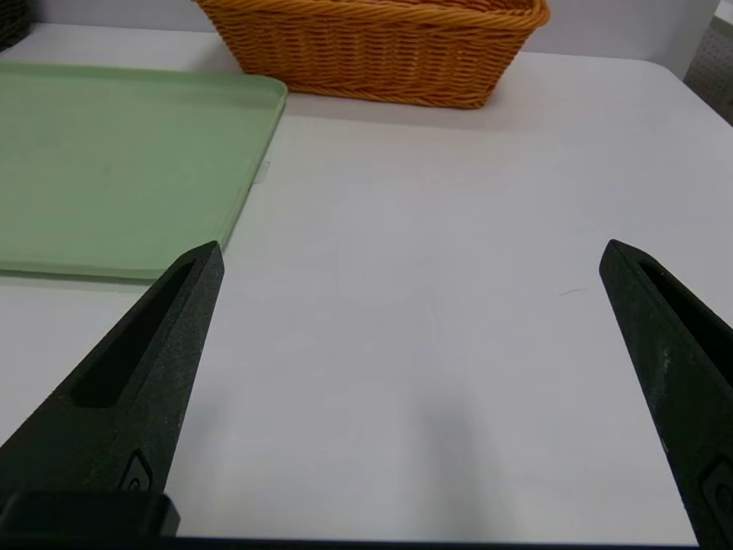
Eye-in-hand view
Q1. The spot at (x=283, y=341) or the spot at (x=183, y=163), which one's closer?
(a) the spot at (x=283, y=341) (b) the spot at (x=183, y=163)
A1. (a) the spot at (x=283, y=341)

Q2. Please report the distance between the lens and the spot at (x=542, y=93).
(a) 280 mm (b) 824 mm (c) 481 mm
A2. (c) 481 mm

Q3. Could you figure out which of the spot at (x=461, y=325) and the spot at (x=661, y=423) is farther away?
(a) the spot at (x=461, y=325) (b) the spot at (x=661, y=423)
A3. (a) the spot at (x=461, y=325)

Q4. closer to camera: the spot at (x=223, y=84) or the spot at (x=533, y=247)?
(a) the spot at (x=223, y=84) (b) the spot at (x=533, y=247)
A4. (b) the spot at (x=533, y=247)

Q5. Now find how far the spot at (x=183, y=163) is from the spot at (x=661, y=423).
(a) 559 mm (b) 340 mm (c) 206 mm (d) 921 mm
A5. (b) 340 mm

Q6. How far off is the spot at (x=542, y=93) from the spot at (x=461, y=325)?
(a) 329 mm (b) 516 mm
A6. (a) 329 mm

